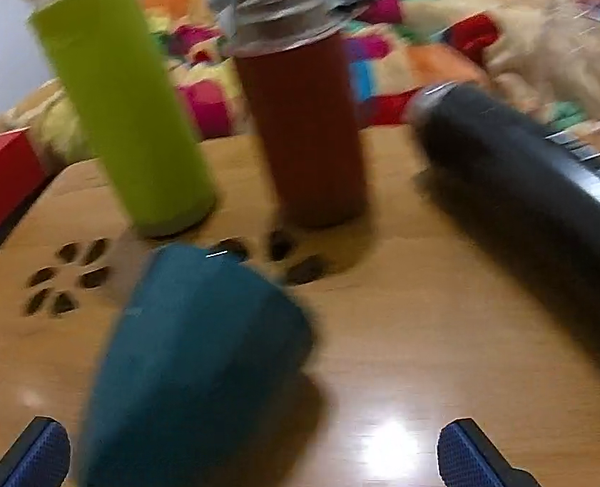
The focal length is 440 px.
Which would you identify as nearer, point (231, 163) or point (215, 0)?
point (231, 163)

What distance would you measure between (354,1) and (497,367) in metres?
0.700

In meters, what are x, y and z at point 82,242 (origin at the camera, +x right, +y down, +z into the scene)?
(-0.159, -0.004, 0.297)

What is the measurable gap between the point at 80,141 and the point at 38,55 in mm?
1385

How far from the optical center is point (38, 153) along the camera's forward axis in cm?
58.3

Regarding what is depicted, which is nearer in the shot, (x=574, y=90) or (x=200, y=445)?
(x=200, y=445)

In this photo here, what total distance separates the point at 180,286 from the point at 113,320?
12.5 cm

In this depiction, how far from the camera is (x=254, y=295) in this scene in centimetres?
13.4

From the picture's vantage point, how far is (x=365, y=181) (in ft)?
0.811

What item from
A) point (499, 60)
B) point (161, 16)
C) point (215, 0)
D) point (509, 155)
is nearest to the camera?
point (509, 155)

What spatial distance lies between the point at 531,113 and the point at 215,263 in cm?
49.9

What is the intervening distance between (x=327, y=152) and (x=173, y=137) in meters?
0.091

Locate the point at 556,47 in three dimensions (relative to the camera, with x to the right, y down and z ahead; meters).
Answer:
(0.340, -0.266, 0.467)

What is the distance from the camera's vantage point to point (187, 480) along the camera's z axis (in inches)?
4.70

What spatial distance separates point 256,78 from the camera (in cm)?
19.5

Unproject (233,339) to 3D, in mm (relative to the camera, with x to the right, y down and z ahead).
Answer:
(-19, 28, 127)

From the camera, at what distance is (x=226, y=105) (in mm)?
526

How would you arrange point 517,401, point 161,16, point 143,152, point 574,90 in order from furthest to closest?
point 161,16 → point 574,90 → point 143,152 → point 517,401

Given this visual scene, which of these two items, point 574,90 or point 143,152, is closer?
point 143,152

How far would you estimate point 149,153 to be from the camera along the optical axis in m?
0.238

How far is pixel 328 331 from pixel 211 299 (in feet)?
0.279

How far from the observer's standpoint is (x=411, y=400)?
0.168 meters

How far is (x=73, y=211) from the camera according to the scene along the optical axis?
33.4 cm
